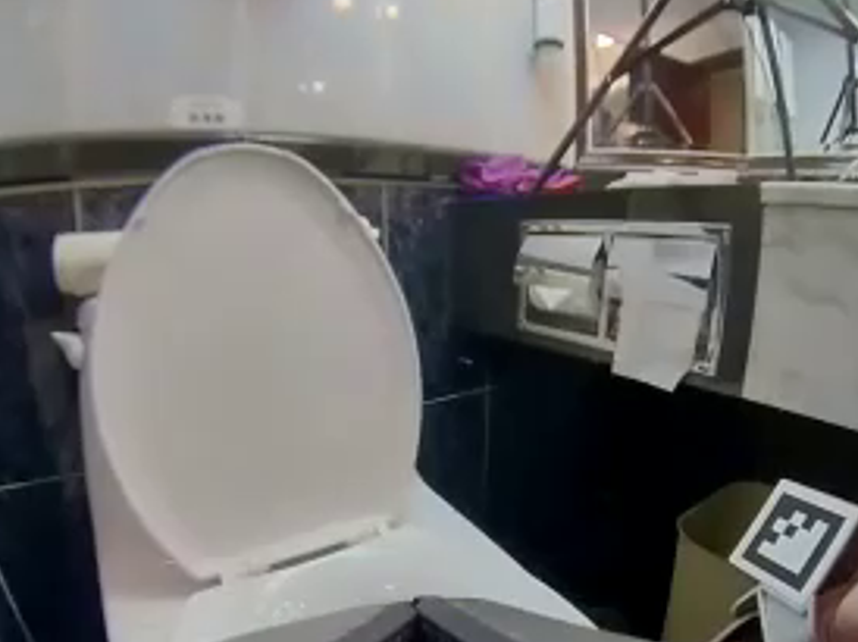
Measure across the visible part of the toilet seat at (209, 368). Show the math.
Actual span ≈ 35.0 cm
Endpoints: (92, 406), (405, 306)
Apparent span = √((405 - 92)² + (406 - 306)²) = 329 px
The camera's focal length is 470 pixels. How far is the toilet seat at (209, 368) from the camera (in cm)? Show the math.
Depth = focal length × actual span / apparent span = 470 × 35.0 / 329 = 50.0 cm
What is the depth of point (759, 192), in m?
0.389
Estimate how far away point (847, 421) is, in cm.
35.1
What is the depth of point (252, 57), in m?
0.598
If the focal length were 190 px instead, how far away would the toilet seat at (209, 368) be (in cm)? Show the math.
Depth = focal length × actual span / apparent span = 190 × 35.0 / 329 = 20.2 cm
